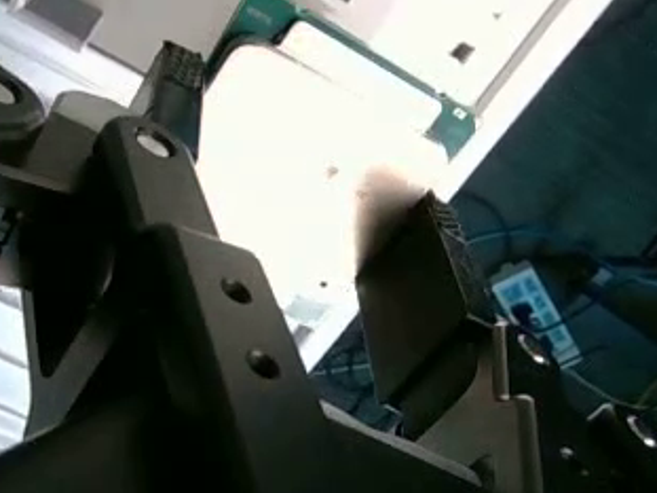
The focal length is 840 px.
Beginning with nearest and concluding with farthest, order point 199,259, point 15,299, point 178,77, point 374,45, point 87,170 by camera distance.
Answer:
point 199,259 < point 87,170 < point 178,77 < point 374,45 < point 15,299

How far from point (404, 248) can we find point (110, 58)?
10.38 inches

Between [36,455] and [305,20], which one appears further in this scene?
[305,20]

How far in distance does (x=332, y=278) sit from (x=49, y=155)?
0.227 ft

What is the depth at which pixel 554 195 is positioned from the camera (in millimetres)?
1342

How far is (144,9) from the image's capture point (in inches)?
14.28

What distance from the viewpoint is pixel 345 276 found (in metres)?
0.165

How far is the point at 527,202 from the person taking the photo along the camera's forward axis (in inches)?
52.97

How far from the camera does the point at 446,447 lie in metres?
0.119

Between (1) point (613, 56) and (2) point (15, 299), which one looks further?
(1) point (613, 56)

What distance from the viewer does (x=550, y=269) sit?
1404 mm

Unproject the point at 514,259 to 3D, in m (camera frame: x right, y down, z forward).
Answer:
(0.297, 0.023, 1.401)

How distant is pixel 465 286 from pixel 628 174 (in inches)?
49.66

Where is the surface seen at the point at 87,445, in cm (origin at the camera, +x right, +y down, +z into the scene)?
(-2.2, 1.8, 7.3)

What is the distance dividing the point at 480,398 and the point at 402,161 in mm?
49

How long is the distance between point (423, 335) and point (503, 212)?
1.241 m

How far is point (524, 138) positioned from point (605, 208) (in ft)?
0.593

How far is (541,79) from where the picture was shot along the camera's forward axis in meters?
0.391

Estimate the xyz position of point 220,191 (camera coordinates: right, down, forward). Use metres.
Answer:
(-0.019, -0.010, 0.149)

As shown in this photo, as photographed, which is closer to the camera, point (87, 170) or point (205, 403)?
point (205, 403)

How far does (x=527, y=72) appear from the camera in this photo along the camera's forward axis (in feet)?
1.278

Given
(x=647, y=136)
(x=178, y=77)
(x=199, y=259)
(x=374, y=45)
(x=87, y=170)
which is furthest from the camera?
(x=647, y=136)

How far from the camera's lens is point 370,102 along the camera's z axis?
146 millimetres
